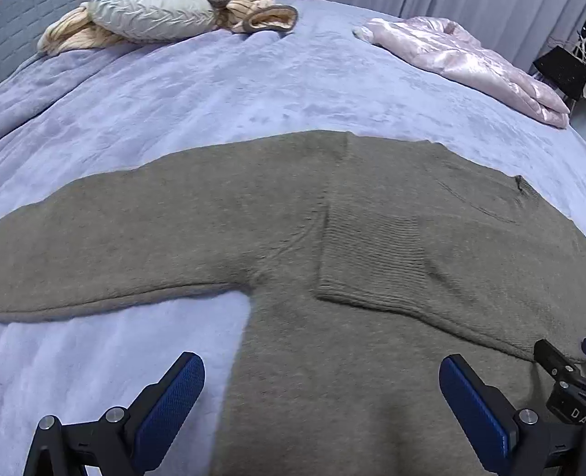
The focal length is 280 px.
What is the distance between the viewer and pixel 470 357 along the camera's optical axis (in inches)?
5.51

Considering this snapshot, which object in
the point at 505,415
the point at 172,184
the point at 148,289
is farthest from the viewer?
the point at 172,184

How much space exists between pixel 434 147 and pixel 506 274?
6.43 inches

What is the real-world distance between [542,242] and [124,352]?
376 mm

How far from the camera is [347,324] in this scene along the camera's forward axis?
6.08 inches

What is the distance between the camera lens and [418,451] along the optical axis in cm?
10.9

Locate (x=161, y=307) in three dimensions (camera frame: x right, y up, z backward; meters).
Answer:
(-0.082, -0.040, -0.157)

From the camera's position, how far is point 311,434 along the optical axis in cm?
11.7

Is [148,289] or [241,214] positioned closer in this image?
[148,289]

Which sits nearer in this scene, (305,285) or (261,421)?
(261,421)

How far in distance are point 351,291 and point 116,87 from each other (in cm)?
49.1

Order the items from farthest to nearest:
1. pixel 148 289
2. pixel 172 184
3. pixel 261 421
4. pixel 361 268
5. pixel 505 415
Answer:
pixel 172 184 → pixel 361 268 → pixel 148 289 → pixel 261 421 → pixel 505 415

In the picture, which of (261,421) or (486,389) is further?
(261,421)

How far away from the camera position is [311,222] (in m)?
0.20

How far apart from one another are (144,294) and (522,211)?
0.36 meters

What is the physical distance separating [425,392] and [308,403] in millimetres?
69

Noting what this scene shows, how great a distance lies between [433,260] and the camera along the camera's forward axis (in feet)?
0.61

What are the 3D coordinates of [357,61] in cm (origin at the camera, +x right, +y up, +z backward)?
(10.6, 32.6, -43.0)

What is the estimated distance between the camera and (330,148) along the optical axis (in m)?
0.25

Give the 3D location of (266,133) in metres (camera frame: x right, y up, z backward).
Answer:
(-0.028, 0.106, -0.270)

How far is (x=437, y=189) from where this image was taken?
23.9 cm

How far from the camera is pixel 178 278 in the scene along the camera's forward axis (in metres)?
0.16

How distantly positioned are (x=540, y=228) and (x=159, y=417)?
1.190ft
